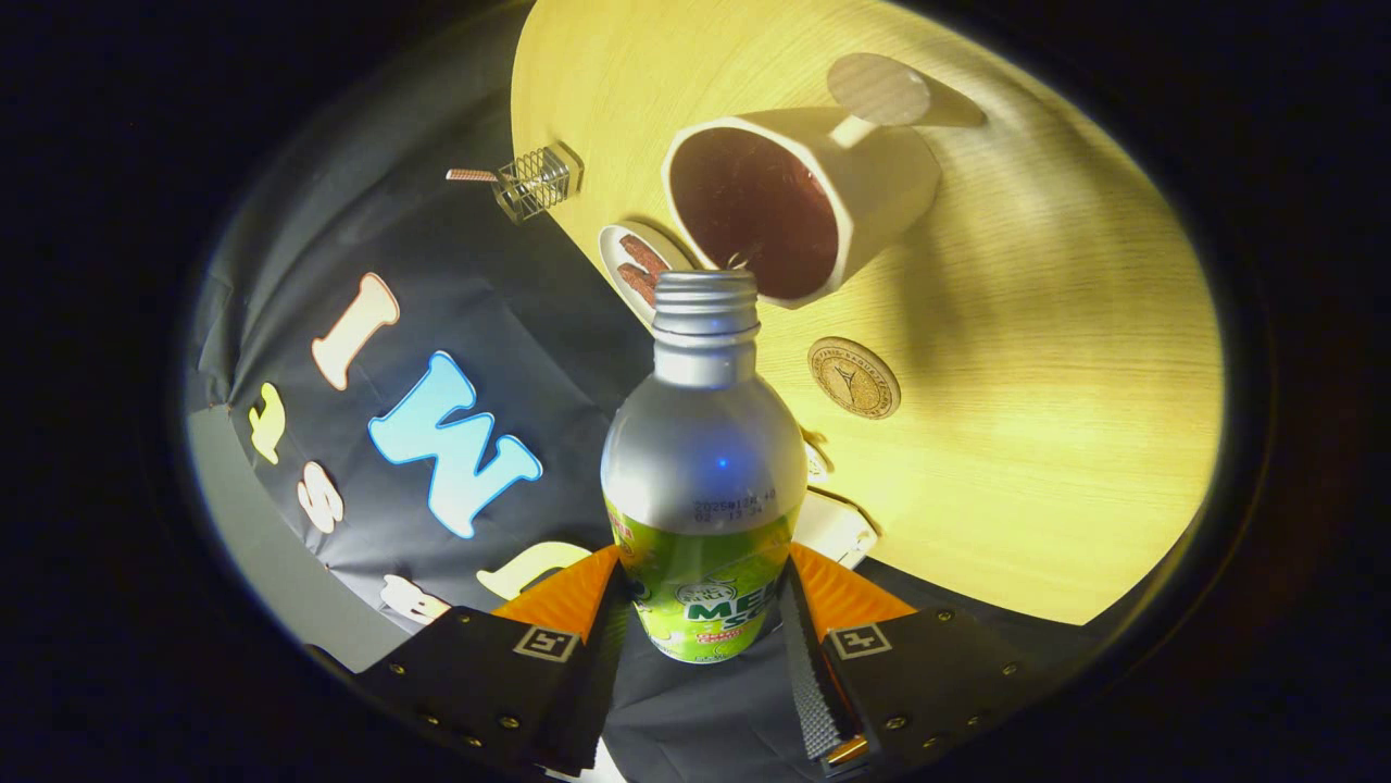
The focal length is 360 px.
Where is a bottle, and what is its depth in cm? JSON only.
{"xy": [702, 465], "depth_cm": 8.4}
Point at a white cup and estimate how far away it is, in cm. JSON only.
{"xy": [876, 175], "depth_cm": 9.4}
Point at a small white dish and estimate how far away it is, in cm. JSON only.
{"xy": [621, 230], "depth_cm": 38.0}
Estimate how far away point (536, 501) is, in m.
0.64
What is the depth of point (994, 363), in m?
0.20
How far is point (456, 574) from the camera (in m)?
0.60
